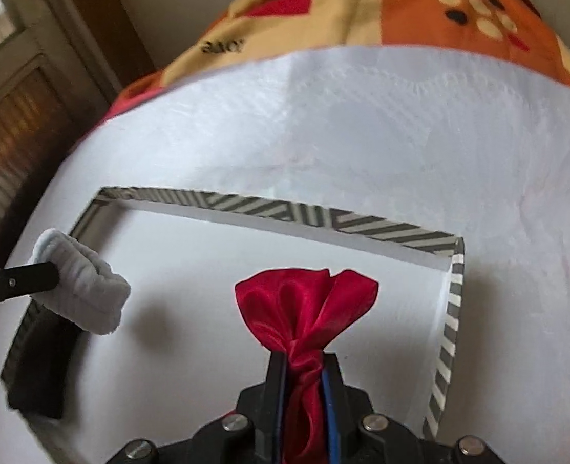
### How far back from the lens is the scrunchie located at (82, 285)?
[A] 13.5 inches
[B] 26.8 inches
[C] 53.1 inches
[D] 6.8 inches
[D]

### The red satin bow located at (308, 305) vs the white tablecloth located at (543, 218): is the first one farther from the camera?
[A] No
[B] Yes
[A]

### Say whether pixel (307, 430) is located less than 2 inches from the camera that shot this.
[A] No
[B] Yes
[A]

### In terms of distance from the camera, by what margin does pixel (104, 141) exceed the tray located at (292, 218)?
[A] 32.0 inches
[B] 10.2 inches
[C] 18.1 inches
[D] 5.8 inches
[D]

